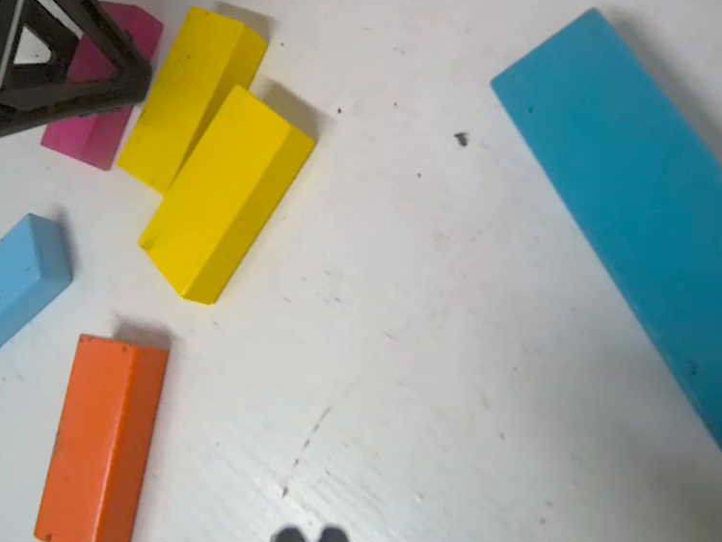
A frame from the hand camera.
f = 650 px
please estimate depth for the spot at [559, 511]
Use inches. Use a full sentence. From the lens, the spot at [559, 511] is about 6.1 in away.
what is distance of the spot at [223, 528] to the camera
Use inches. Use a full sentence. The distance from the camera to the spot at [223, 528] is 7.6 in.
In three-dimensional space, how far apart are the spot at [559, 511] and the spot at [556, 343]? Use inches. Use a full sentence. The 3D distance between the spot at [559, 511] and the spot at [556, 343] comes to 1.3 in.
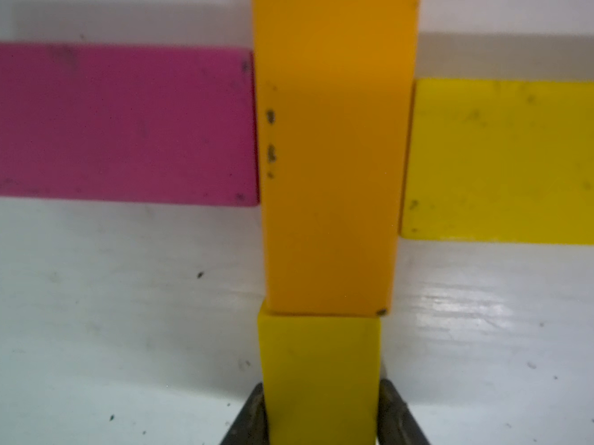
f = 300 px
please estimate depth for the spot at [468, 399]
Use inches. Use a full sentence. From the lens, the spot at [468, 399] is about 3.5 in away.
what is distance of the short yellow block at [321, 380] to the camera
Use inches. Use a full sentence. The distance from the camera to the short yellow block at [321, 380] is 3.0 in.
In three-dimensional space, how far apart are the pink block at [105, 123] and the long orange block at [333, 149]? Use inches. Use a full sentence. The 3D distance between the pink block at [105, 123] and the long orange block at [333, 149] comes to 1.8 in.
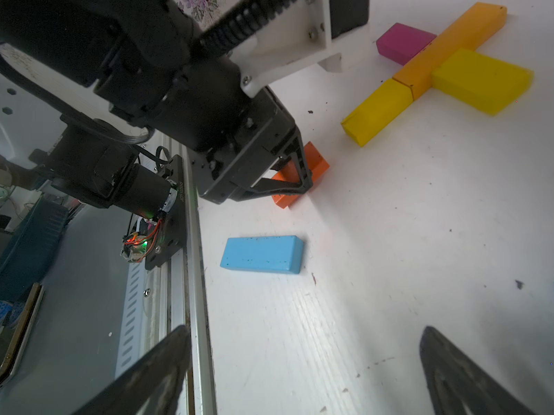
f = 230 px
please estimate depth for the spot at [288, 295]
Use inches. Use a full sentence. From the lens, the spot at [288, 295] is about 7.7 in away.
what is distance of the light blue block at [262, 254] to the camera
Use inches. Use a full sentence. The distance from the camera to the light blue block at [262, 254] is 8.5 in.
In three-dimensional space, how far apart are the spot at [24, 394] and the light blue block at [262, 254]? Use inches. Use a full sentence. The 3D distance between the spot at [24, 394] and the light blue block at [262, 254] comes to 18.7 in.
